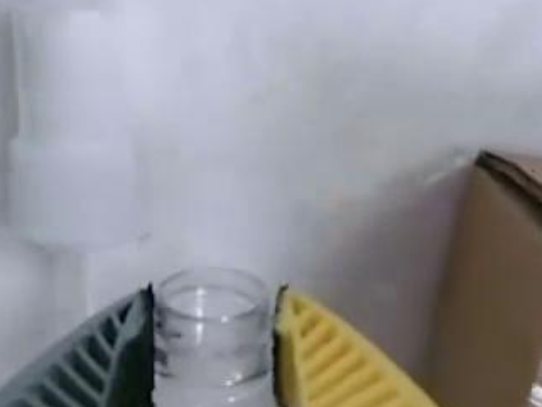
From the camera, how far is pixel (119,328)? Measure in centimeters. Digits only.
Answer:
11.9
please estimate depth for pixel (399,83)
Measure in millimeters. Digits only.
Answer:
145
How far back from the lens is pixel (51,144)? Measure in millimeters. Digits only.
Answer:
143
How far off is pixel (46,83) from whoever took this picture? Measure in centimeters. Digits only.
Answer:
14.0
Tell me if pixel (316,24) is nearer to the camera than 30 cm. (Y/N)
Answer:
Y.
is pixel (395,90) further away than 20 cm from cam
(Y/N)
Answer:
N.
